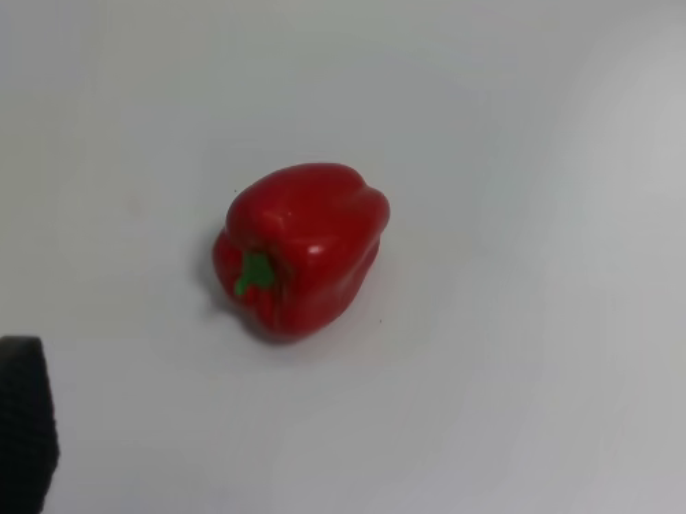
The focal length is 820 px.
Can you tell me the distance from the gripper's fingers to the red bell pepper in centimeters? 25.7
